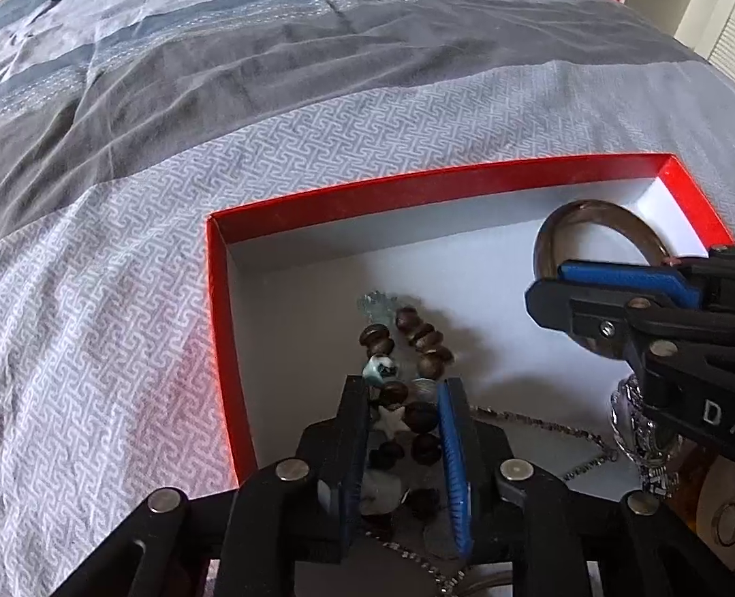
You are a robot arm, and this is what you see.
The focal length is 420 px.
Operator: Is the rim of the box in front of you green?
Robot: No, the rim is red.
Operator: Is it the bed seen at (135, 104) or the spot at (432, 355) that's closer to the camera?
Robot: spot at (432, 355)
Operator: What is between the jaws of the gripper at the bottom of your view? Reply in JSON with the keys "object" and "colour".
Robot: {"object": "string of beads", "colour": "mostly dark brown"}
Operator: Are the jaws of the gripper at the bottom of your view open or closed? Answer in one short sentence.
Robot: The jaws are partly open, with a gap between them.
